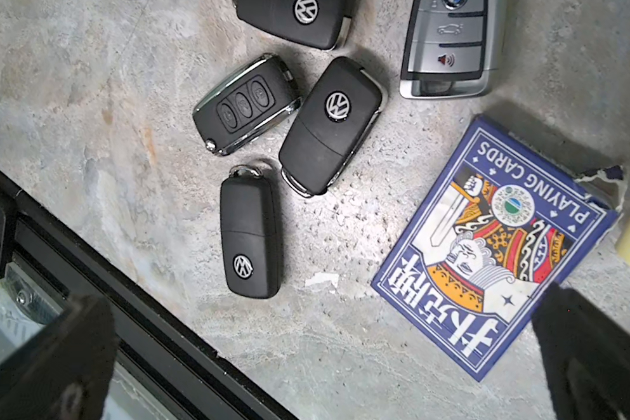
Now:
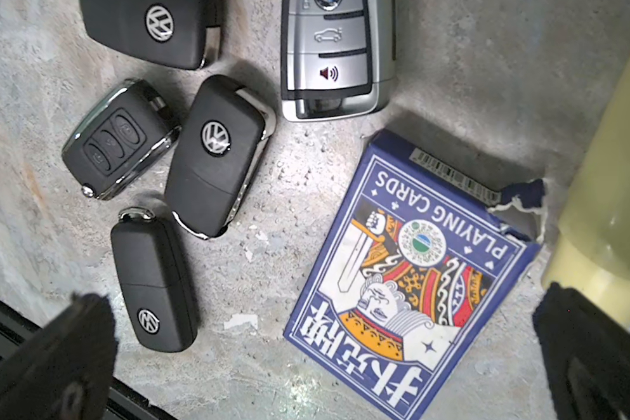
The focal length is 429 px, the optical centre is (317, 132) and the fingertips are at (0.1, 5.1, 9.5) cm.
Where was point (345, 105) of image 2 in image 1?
[455, 88]
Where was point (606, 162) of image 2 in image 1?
out of view
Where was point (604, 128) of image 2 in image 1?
out of view
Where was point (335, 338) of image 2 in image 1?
[420, 289]
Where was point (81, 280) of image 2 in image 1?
[175, 232]
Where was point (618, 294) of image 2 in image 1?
out of view
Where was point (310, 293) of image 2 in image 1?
[403, 246]
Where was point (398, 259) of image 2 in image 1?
[489, 218]
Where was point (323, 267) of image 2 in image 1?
[420, 222]
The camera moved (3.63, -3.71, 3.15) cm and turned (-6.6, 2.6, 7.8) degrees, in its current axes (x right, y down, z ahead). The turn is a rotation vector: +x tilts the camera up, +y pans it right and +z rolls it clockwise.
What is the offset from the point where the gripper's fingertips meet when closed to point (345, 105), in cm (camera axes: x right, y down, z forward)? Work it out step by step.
In image 1: (455, 88)
Lens distortion: small
Corrected for the turn = (455, 88) rotated by (6.6, -2.6, -7.8) degrees = (426, 21)
Disparity in y = 21 − 105 = -84 px
Pixels from centre = 21 − 132 = -111 px
Depth = (focal length × move down − pixels from centre × move ahead) / disparity = (429 × (-3.71) − (-111) × 3.15) / (-84) = (-1591.59 − (-349.65)) / (-84) = -1241.94 / (-84) = 14.8 cm
Right of the camera = (x − centre x) × depth / focal length = (345 − 317) × 14.8 / 429 = 1.0 cm
Down from the camera = (y − centre y) × depth / focal length = (105 − 132) × 14.8 / 429 = -0.9 cm
From the fingertips = (right, down, depth) − fingertips = (1.0, -0.9, 14.8) − (0.1, 5.1, 9.5) = (0.9, -6.0, 5.3) cm
Between the fingers? no
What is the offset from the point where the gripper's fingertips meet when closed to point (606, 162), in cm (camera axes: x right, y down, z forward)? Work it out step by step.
In image 1: out of view, so can't triangulate
Estimated depth ≈ 11.9 cm
Right of the camera = (x − centre x) × depth / focal length = (606 − 317) × 11.9 / 429 = 8.0 cm
Down from the camera = (y − centre y) × depth / focal length = (162 − 132) × 11.9 / 429 = 0.8 cm
From the fingertips = (right, down, depth) − fingertips = (8.0, 0.8, 11.9) − (0.1, 5.1, 9.5) = (7.9, -4.3, 2.4) cm
Between the fingers? no
